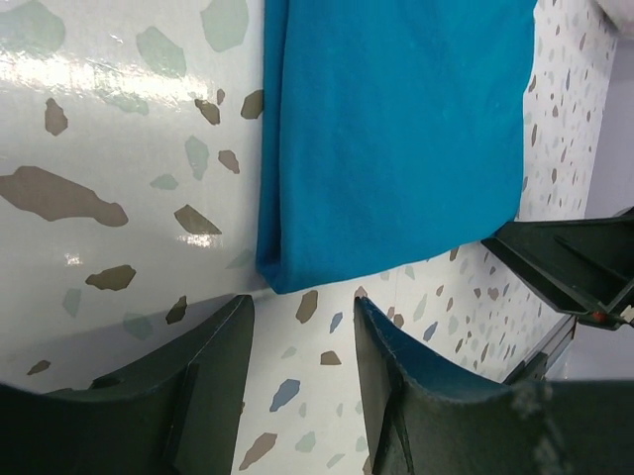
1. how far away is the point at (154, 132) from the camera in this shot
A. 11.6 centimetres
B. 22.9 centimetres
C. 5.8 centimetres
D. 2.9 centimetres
A.
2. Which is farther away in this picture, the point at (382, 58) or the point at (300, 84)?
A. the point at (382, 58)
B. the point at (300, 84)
A.
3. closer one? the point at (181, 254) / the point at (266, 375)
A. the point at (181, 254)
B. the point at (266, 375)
A.
